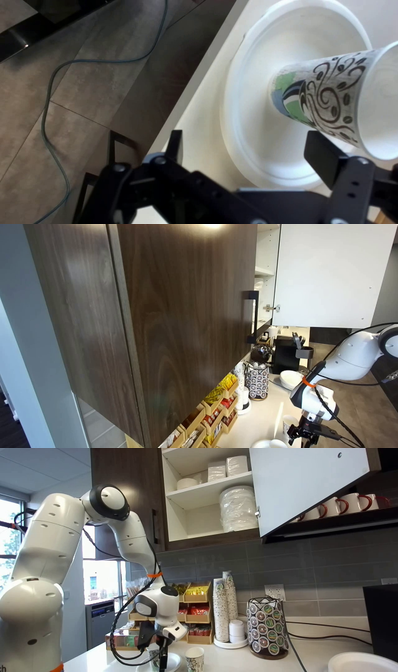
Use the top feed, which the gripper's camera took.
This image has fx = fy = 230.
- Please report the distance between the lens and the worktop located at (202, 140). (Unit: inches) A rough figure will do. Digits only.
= 10
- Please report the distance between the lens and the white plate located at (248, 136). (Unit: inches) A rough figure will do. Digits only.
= 10
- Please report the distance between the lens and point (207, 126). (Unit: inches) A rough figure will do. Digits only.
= 10
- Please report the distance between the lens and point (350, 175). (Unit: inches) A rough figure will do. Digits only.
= 4
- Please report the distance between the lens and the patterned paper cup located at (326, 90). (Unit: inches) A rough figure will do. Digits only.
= 7
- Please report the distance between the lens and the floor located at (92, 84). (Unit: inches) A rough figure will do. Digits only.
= 38
